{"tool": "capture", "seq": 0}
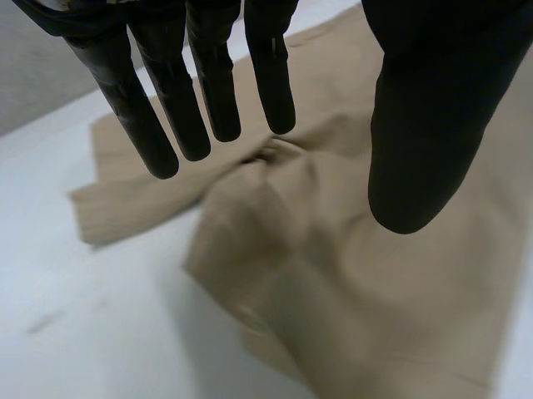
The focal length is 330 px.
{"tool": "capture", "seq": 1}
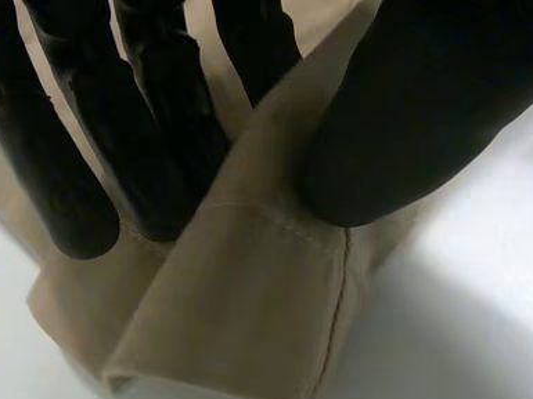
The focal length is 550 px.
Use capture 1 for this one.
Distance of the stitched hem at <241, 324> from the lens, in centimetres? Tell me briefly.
The camera sees the stitched hem at <241, 324> at a depth of 10.7 centimetres.

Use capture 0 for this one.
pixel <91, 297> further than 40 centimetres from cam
No.

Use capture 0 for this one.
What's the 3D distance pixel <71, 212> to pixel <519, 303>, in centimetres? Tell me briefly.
The distance from pixel <71, 212> to pixel <519, 303> is 38.5 centimetres.

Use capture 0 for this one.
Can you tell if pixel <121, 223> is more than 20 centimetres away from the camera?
Yes.

